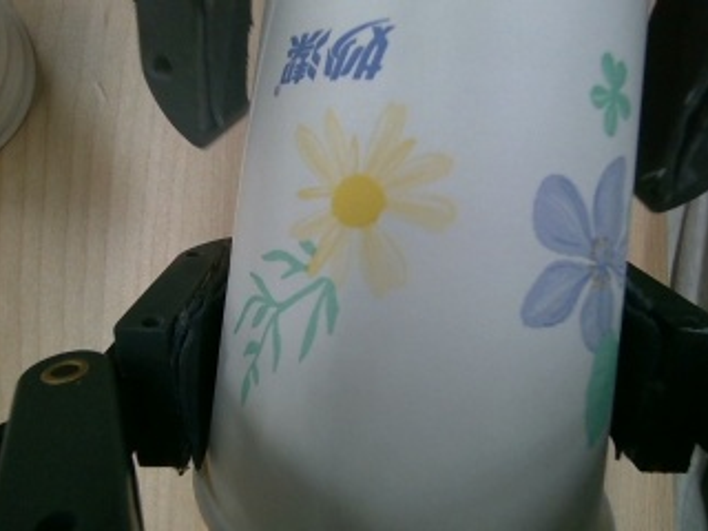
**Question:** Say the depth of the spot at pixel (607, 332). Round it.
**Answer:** It's 5 cm away.

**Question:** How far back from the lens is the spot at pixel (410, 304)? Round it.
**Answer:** Depth: 5 cm.

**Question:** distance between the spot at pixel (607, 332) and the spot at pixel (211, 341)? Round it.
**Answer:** My estimate is 5 cm.

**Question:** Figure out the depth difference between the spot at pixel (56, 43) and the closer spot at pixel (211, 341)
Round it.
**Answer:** Approximately 9 cm.

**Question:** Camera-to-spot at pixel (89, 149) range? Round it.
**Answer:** Somewhere near 16 cm.

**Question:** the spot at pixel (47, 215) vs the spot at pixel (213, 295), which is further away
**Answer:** Probably the spot at pixel (47, 215).

